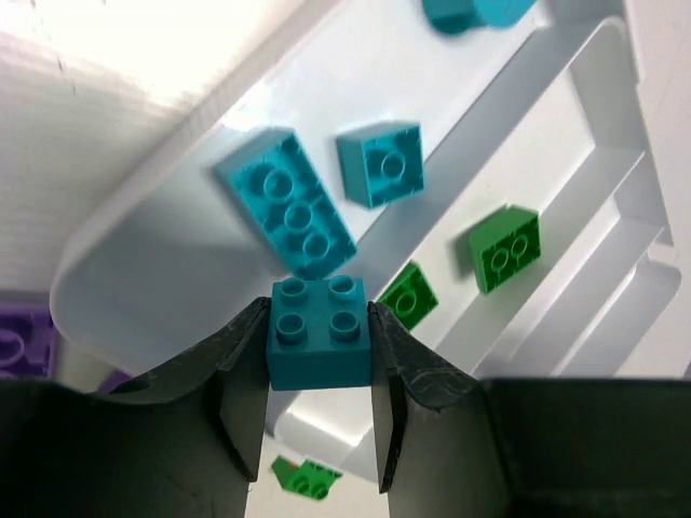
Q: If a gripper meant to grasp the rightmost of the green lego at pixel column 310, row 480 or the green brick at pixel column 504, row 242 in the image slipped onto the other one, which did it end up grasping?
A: The green lego
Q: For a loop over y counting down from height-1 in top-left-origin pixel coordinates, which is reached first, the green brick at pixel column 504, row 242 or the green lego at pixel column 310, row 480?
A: The green lego
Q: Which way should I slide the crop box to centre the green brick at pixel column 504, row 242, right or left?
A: Right
